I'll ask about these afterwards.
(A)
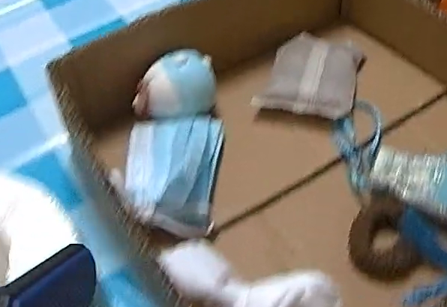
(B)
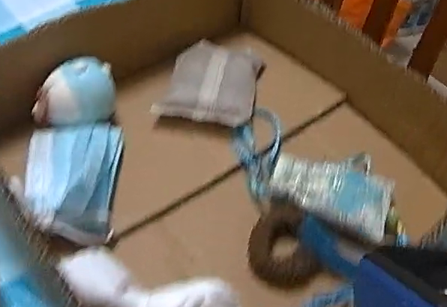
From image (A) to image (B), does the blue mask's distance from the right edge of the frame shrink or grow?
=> Grow.
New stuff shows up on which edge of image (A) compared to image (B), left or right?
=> Left.
